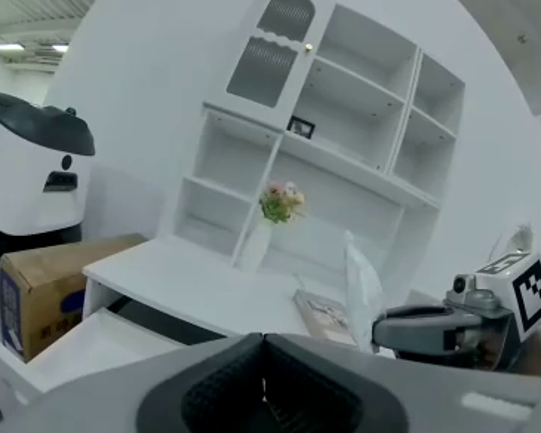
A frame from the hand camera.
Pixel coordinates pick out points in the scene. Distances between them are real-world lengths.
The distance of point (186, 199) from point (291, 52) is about 27.7 in.
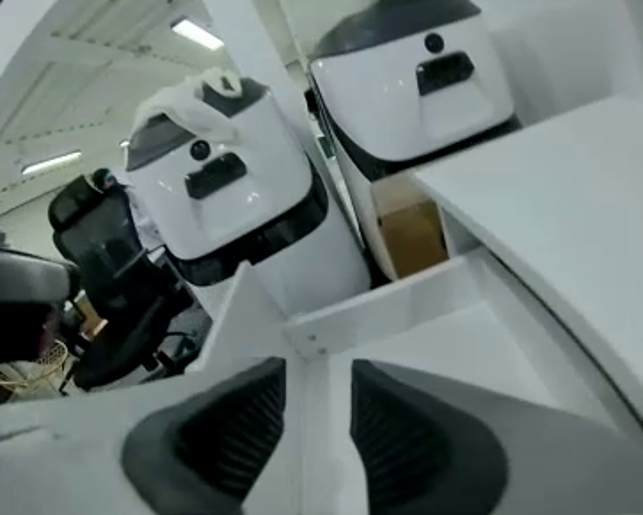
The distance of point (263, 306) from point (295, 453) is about 7.5 in.
